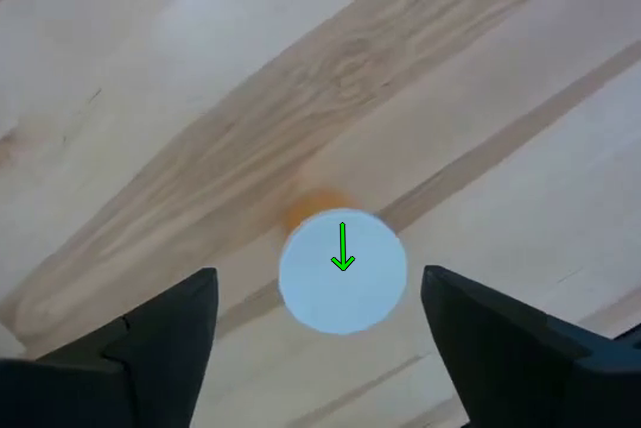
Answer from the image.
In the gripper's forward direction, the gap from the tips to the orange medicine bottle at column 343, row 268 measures 2 cm.
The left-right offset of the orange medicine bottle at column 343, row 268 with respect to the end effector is 1 cm right.
